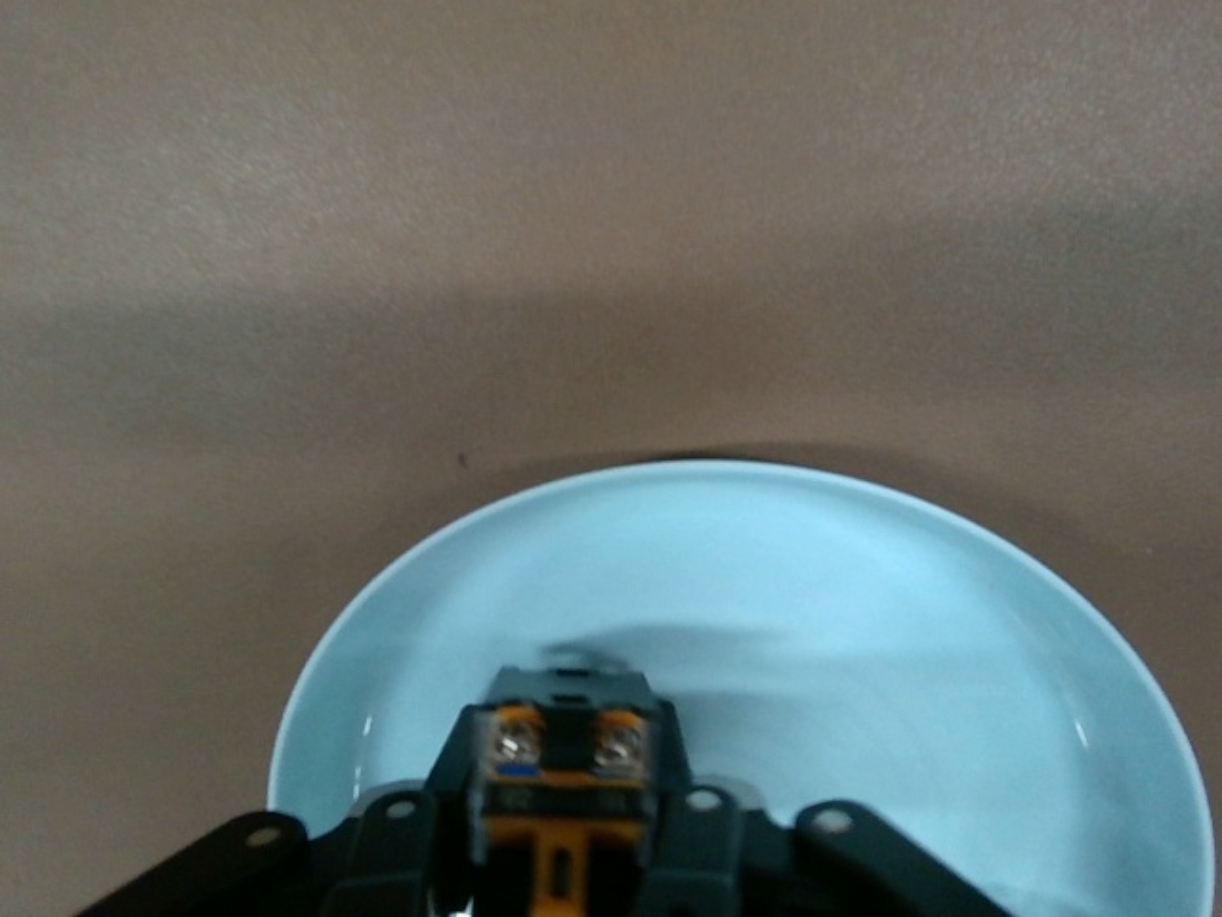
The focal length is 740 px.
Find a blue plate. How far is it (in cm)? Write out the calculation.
Pixel: (854, 644)
Edge pixels: (337, 623), (1177, 723)
Span in the image = √((1177 − 337)² + (723 − 623)²) = 846 px
Physical span ≈ 15.1 cm
Depth = focal length × physical span / span in the image = 740 × 15.1 / 846 = 13.2 cm
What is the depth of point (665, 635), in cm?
15.0
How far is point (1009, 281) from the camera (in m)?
0.13
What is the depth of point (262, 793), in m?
0.18
